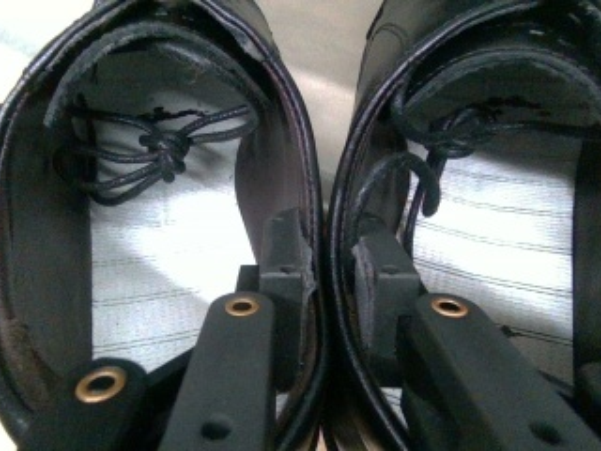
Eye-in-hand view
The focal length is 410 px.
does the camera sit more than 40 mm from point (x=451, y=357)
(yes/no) Yes.
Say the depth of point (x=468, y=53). 126 mm.
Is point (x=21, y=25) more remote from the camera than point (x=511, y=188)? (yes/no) Yes.
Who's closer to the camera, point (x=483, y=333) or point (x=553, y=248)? Point (x=483, y=333).
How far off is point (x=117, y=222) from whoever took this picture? 220 mm.
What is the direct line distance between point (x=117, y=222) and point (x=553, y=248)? 222 mm.
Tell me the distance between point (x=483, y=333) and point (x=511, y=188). 164 mm.
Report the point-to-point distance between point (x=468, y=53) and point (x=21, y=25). 314 mm.
